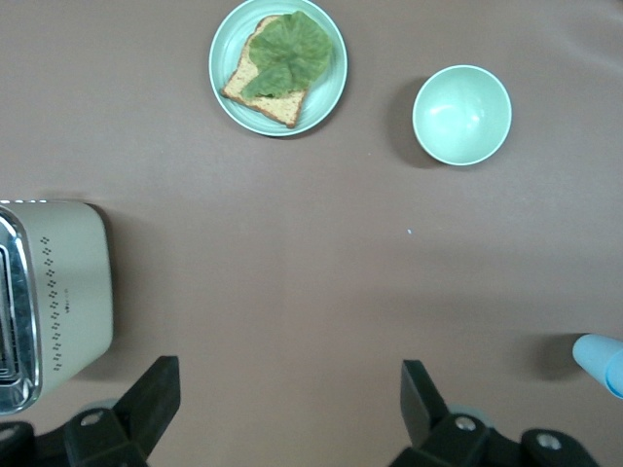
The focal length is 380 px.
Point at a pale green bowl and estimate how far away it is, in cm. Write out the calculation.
Pixel: (461, 109)
Edges: (462, 65), (462, 164)
Apparent span = 164 - 65 = 99 px
True span ≈ 13.6 cm
Distance from the camera = focal length · true span / apparent span = 380 · 13.6 / 99 = 52.2 cm
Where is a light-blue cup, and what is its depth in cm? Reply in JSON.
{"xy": [598, 354], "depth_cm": 55.5}
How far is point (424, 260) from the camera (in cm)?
59.0
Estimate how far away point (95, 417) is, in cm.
10.8
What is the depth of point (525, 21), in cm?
55.1
